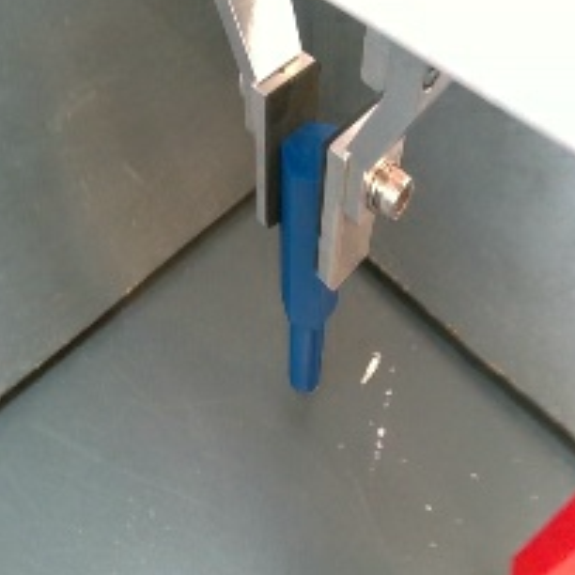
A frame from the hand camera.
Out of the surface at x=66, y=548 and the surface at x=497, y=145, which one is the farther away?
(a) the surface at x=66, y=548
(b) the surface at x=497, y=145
(b) the surface at x=497, y=145
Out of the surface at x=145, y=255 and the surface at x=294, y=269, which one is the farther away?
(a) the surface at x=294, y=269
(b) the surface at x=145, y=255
(b) the surface at x=145, y=255
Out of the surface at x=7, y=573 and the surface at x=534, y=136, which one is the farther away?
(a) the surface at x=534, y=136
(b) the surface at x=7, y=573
(a) the surface at x=534, y=136
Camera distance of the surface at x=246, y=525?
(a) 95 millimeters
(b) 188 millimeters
(b) 188 millimeters
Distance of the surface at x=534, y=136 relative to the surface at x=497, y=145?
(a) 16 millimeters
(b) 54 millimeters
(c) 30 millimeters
(a) 16 millimeters
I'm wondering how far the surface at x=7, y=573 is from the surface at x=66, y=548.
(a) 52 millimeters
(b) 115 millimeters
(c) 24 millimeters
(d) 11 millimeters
(c) 24 millimeters
